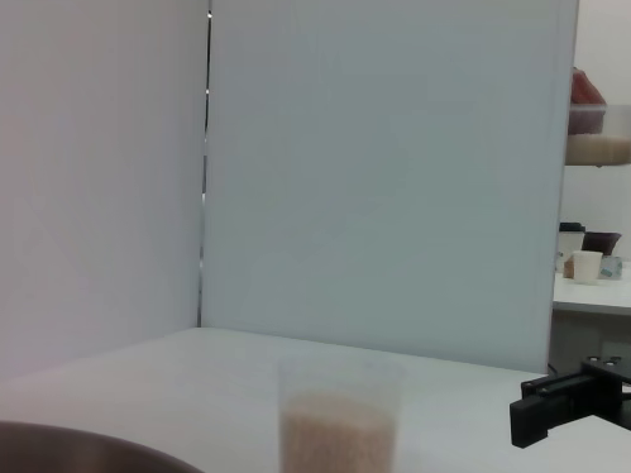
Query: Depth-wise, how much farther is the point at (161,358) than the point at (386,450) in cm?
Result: 33.6 centimetres
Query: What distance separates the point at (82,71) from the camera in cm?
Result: 69.3 centimetres
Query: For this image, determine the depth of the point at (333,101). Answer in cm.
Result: 81.6 centimetres
